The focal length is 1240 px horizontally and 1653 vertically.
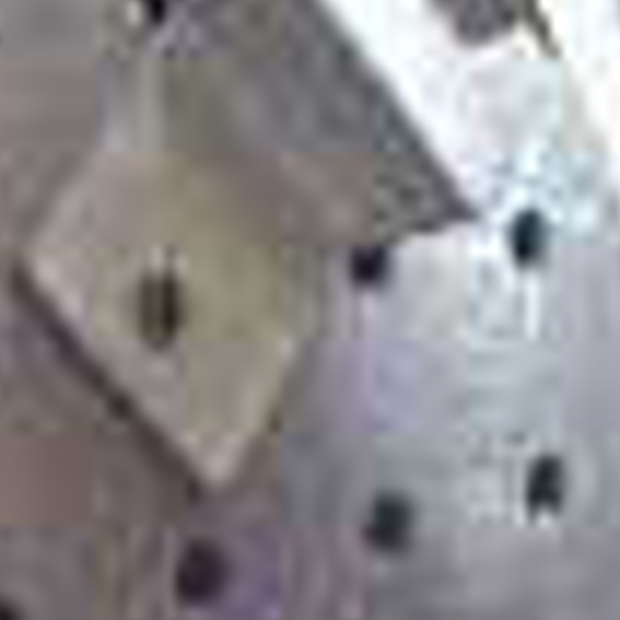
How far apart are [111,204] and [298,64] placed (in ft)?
0.075

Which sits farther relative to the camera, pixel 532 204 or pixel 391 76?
pixel 532 204

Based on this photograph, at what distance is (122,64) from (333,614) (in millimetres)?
54

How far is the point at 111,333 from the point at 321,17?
0.034 metres

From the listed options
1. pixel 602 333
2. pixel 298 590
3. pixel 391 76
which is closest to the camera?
pixel 391 76

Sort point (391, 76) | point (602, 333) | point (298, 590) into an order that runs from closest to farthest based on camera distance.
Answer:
point (391, 76) → point (298, 590) → point (602, 333)

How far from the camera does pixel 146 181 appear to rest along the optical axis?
13.1 cm

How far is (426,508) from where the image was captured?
0.496 feet

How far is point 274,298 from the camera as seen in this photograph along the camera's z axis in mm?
138

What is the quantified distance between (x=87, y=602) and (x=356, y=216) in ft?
0.143

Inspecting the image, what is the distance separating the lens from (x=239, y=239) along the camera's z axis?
0.136 m

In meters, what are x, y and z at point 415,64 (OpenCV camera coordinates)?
(0.010, -0.018, 0.118)

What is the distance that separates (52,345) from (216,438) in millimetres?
19

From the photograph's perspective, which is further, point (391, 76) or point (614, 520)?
point (614, 520)

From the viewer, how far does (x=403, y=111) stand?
118mm

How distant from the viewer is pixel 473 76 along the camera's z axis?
0.398 ft

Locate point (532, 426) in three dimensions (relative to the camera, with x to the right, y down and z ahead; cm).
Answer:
(2.9, 1.2, 16.0)

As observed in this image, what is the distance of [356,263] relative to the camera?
0.505 ft

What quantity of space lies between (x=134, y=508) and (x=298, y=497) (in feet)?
0.067

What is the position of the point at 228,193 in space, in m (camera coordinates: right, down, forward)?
(-0.009, -0.010, 0.136)

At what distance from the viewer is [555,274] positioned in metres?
0.162

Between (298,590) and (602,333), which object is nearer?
(298,590)

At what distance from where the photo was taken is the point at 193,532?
136 millimetres
